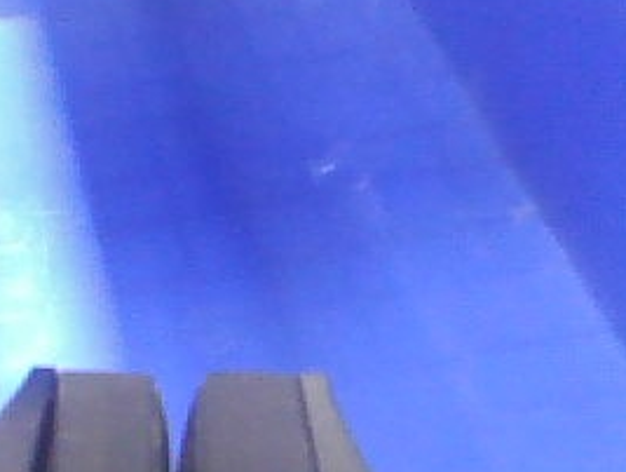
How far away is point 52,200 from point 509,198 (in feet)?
0.648

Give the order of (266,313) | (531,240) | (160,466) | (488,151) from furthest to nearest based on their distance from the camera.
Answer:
(488,151), (531,240), (266,313), (160,466)

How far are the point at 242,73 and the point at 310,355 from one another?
6.59 inches

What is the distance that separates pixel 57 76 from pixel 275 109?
108 mm

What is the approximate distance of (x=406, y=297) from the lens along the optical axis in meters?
0.477

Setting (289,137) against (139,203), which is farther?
(289,137)

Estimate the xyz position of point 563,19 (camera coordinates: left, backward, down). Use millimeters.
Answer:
(-96, -464, -84)

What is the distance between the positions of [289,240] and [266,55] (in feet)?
0.393

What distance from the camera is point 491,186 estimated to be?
0.519 m

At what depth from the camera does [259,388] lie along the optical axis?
0.116 metres

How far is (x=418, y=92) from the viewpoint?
0.558 m

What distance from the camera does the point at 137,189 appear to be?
507mm

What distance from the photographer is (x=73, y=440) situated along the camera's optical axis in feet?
0.355

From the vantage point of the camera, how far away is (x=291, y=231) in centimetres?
49.6

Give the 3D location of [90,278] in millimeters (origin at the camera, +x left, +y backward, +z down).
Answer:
(91, -471, 18)

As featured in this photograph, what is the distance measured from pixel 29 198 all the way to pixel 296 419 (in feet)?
1.333

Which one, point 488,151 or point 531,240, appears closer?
point 531,240

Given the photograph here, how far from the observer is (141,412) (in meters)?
0.114

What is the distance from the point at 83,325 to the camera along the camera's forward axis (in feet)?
1.492

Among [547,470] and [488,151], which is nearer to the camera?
[547,470]

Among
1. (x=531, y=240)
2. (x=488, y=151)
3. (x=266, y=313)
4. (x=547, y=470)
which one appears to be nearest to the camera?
(x=547, y=470)

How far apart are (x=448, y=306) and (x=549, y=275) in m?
0.044

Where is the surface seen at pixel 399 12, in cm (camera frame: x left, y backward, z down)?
(-4.4, -59.5, -11.3)
